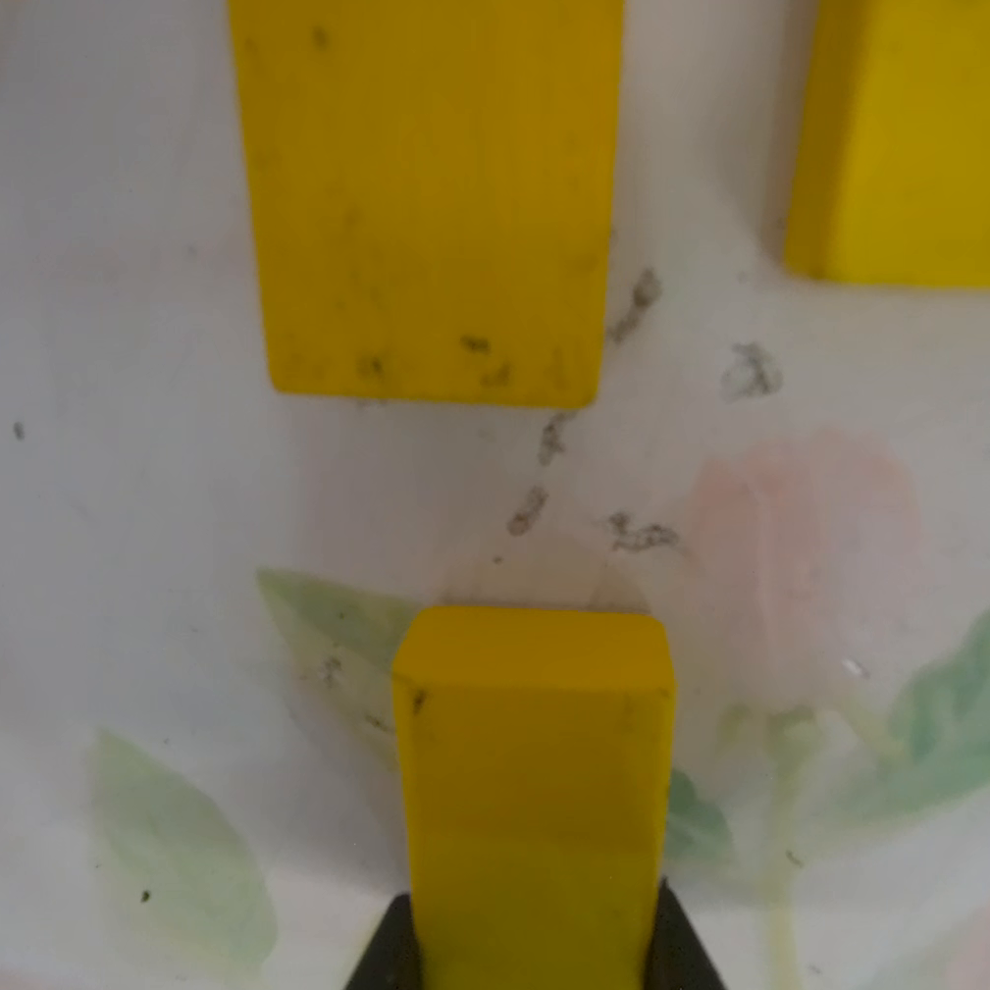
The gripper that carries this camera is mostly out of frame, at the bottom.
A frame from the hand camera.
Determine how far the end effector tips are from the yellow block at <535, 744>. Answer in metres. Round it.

I estimate 0.04 m.

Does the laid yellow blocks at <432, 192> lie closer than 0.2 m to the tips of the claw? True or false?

True

